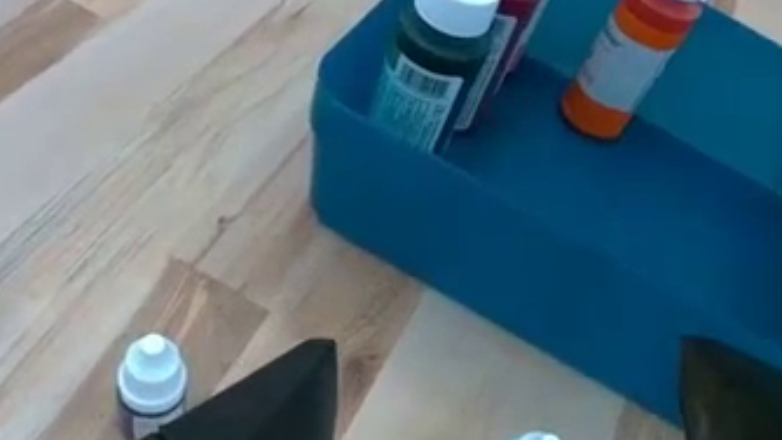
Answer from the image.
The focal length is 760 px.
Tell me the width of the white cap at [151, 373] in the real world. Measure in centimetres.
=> 1.7 centimeters
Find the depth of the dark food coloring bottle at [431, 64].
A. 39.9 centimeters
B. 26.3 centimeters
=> B
